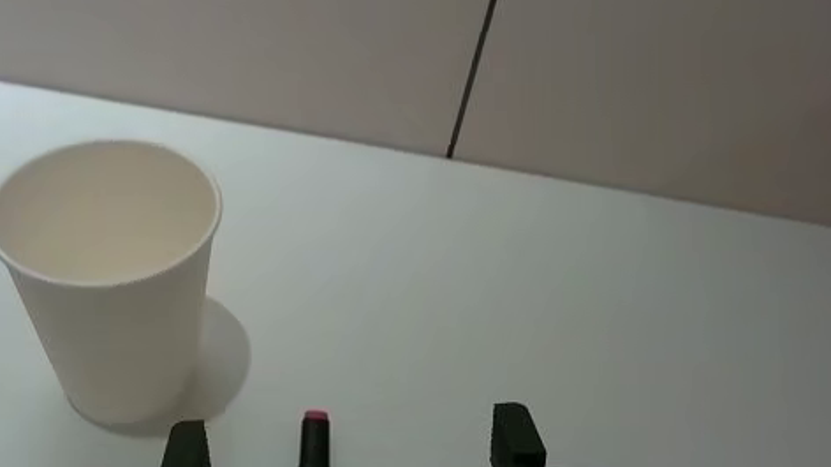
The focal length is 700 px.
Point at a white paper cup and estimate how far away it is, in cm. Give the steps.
Location: (101, 228)
Edges: (69, 147), (187, 380)
Apparent size = √((187 - 69)² + (380 - 147)²) = 261 px
Actual size ≈ 11.6 cm
Depth = focal length × actual size / apparent size = 700 × 11.6 / 261 = 31.1 cm
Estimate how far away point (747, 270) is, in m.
0.465
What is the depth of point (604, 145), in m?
0.487
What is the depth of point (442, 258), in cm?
43.7
